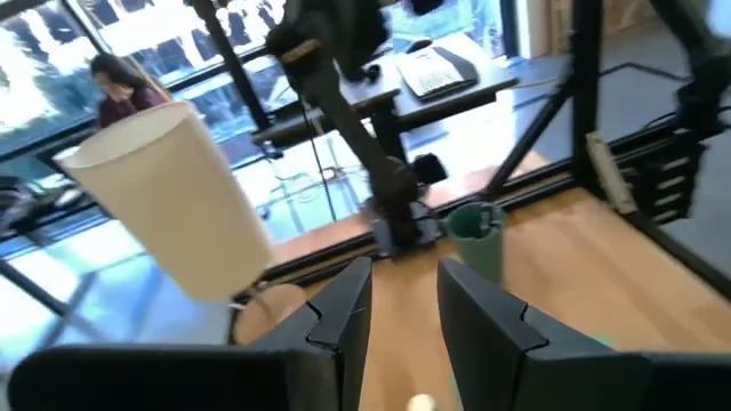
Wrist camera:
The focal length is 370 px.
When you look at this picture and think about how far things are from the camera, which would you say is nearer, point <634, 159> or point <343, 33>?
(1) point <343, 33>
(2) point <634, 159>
1
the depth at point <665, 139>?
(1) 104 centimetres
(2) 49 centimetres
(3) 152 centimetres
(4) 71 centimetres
4
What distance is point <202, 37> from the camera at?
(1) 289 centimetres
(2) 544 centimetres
1
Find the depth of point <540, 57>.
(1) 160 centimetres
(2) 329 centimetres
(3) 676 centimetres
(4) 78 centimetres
2
